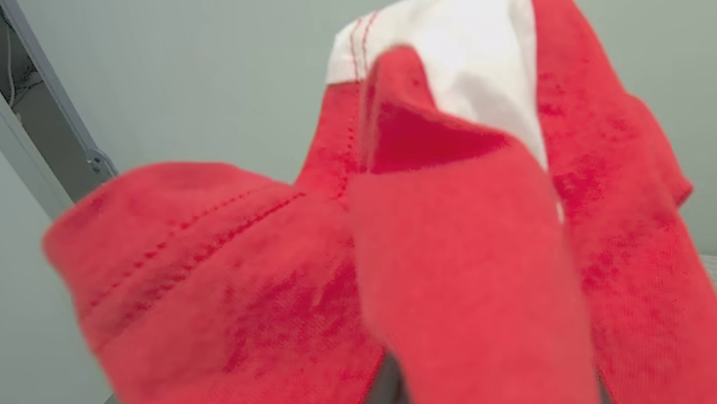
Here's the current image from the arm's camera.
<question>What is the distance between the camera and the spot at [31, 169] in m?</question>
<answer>0.552m</answer>
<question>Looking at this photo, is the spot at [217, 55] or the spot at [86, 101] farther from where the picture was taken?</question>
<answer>The spot at [86, 101]</answer>
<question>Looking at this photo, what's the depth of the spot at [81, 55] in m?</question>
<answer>0.730m</answer>
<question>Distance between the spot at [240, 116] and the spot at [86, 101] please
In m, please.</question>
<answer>0.239m</answer>
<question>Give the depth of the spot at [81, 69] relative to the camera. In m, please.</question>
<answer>0.744m</answer>
